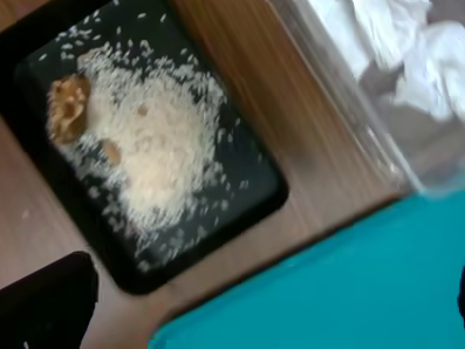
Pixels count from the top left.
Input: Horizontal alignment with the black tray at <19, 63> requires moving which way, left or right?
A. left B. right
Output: A
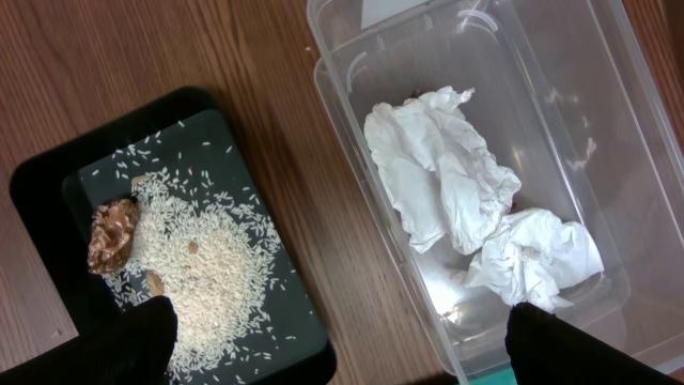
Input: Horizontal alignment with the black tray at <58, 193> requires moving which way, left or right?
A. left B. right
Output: A
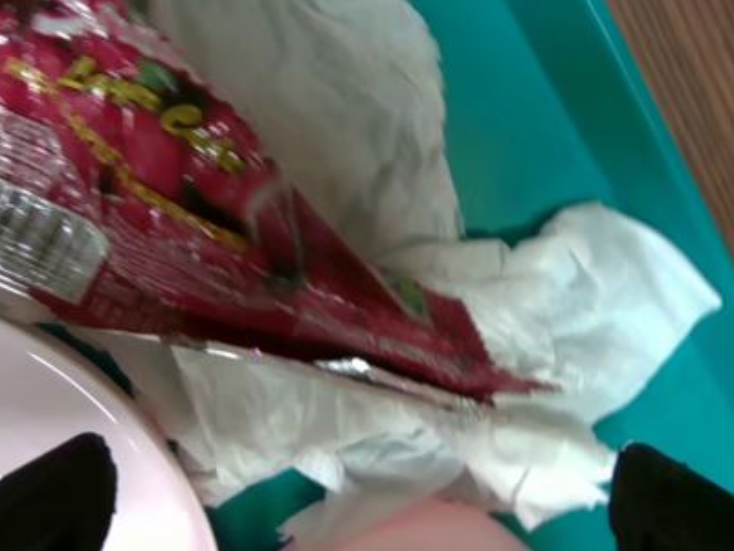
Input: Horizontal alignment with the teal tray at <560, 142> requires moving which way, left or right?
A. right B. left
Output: A
